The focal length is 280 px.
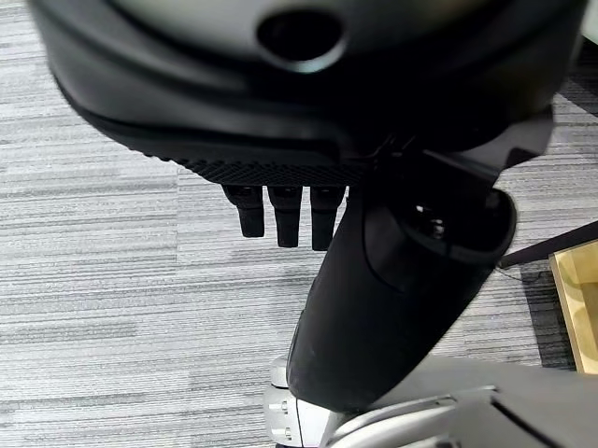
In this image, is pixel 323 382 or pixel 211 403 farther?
pixel 211 403

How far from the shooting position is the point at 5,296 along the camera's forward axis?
1.625 ft

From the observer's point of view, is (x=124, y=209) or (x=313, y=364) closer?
(x=313, y=364)

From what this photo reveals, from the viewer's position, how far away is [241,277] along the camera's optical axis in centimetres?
51.6

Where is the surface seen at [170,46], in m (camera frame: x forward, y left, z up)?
(0.042, 0.021, 0.028)

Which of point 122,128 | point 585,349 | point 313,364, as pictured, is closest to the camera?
point 122,128

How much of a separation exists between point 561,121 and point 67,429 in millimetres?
1107

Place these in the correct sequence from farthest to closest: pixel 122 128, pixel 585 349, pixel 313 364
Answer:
pixel 585 349 → pixel 313 364 → pixel 122 128

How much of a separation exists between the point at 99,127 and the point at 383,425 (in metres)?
0.102

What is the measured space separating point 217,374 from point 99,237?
32.8cm

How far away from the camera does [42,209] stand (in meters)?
0.524

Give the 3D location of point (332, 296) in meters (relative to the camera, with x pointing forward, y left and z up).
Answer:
(0.072, -0.005, -0.016)

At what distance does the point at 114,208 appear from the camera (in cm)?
53.0

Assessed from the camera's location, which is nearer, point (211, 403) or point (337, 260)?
point (337, 260)

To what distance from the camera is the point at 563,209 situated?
1.848ft

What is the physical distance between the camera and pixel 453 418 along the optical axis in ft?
0.246

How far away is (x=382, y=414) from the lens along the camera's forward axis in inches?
3.51

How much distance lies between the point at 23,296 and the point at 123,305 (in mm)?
180

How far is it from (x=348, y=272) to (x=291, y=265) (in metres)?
0.463

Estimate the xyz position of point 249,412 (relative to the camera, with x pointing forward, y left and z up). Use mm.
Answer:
(477, 107, -297)

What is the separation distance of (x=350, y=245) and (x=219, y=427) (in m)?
0.544

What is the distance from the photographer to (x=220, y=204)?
0.540 meters

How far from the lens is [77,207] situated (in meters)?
0.527
